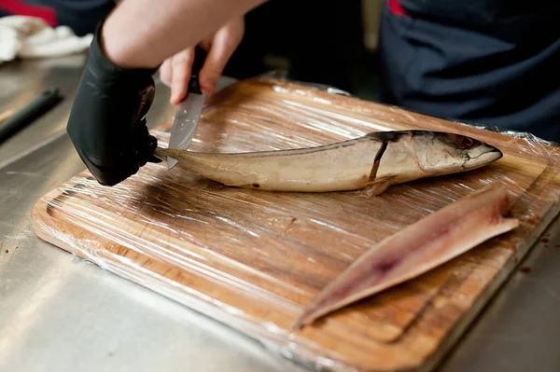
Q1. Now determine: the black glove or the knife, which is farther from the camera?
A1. The knife is further.

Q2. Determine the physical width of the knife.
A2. roughly 2.8 cm

